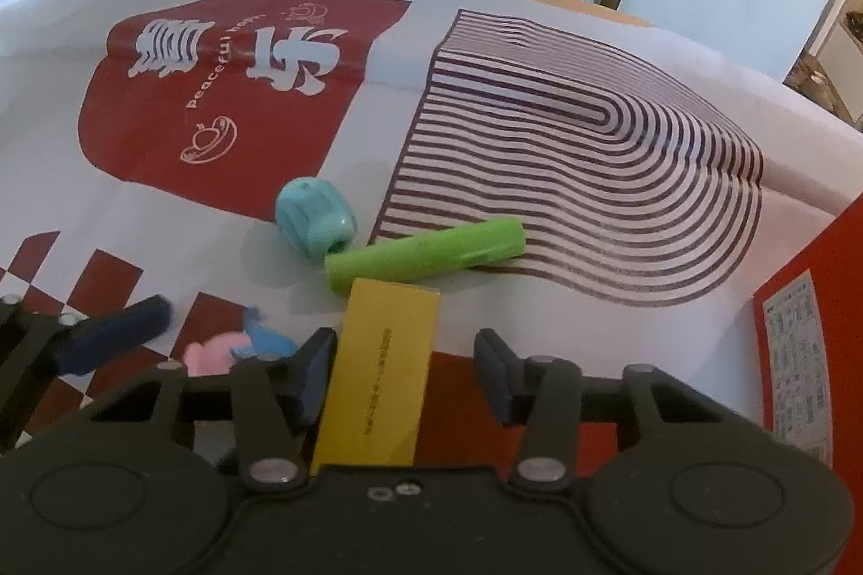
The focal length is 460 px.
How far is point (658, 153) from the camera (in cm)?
23.1
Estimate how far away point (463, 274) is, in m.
0.190
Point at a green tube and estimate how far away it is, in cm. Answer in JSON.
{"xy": [426, 254], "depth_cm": 18.0}
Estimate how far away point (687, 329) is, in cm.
18.1
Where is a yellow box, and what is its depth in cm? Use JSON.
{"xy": [383, 370], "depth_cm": 14.1}
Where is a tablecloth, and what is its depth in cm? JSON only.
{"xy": [84, 184], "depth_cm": 21.5}
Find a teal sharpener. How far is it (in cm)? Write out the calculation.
Location: (314, 225)
Endpoints: (286, 240), (341, 194)
Apparent span = sqrt((341 - 286)**2 + (240 - 194)**2) = 72 px
Real span ~ 3.1 cm
Distance = focal length * real span / apparent span = 460 * 3.1 / 72 = 19.8 cm
